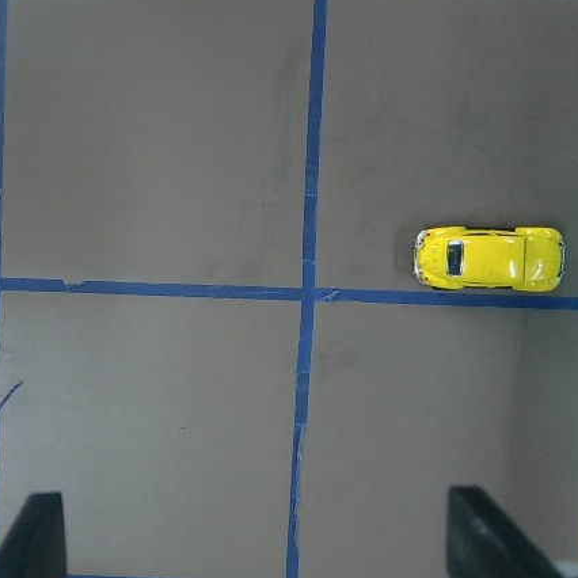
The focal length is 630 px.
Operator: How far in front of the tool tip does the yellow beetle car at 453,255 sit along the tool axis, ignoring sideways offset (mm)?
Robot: ~297 mm.
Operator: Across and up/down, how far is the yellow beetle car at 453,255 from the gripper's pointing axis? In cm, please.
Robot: 16.6 cm to the right and 4.5 cm up.
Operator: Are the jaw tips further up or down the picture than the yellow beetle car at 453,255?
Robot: Down.
